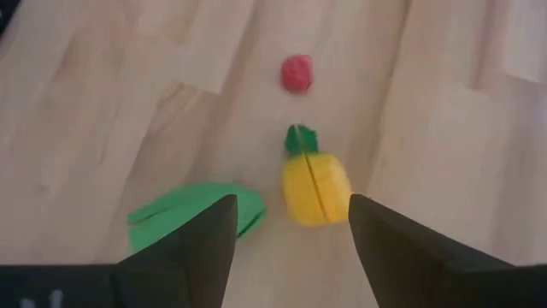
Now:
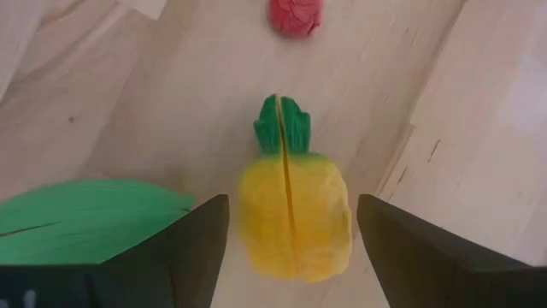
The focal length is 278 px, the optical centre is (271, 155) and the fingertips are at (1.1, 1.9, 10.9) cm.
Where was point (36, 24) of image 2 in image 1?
[155, 108]
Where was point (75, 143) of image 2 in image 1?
[181, 165]
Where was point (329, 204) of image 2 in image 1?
[337, 177]
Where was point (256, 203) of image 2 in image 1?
[293, 183]
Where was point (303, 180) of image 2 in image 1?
[319, 165]
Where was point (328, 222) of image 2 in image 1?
[337, 186]
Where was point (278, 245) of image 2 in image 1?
[310, 206]
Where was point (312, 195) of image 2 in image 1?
[326, 173]
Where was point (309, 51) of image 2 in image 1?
[309, 98]
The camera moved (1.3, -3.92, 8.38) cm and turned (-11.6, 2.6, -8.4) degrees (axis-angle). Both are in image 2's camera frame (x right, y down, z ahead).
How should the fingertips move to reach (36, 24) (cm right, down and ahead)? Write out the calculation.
Match in image 1: (155, 108)
Lens distortion: small
Corrected for the turn = (155, 108) rotated by (11.6, -2.6, 8.4) degrees = (145, 26)
Shift in x = 145 - 36 = 109 px
Pixels from centre = 145 - 271 = -126 px
Depth = (focal length * move right - pixels from centre * move ahead) / shift = (278 * 1.3 - (-126) * 8.38) / 109 = (361.4 - (-1055.88)) / 109 = 1417.28 / 109 = 13.0 cm
Right of the camera = (x - centre x) * depth / focal length = (36 - 271) * 13.0 / 278 = -11.0 cm
Down from the camera = (y - centre y) * depth / focal length = (24 - 155) * 13.0 / 278 = -6.1 cm
From the fingertips = (right, down, depth) - fingertips = (-11.0, -6.1, 13.0) - (1.1, 1.9, 10.9) = (-12.1, -8.0, 2.1) cm
Would the fingertips close on that exact spot? no
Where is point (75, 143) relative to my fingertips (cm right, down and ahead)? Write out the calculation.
Match in image 1: (181, 165)
Lens distortion: small
Corrected for the turn = (181, 165) rotated by (11.6, -2.6, 8.4) degrees = (169, 93)
Shift in x = 169 - 75 = 94 px
Pixels from centre = 169 - 271 = -102 px
Depth = (focal length * move right - pixels from centre * move ahead) / shift = (278 * 1.3 - (-102) * 8.38) / 94 = (361.4 - (-854.76)) / 94 = 1216.16 / 94 = 12.9 cm
Right of the camera = (x - centre x) * depth / focal length = (75 - 271) * 12.9 / 278 = -9.1 cm
Down from the camera = (y - centre y) * depth / focal length = (143 - 155) * 12.9 / 278 = -0.6 cm
From the fingertips = (right, down, depth) - fingertips = (-9.1, -0.6, 12.9) - (1.1, 1.9, 10.9) = (-10.2, -2.5, 2.0) cm
Would the fingertips close on that exact spot? no
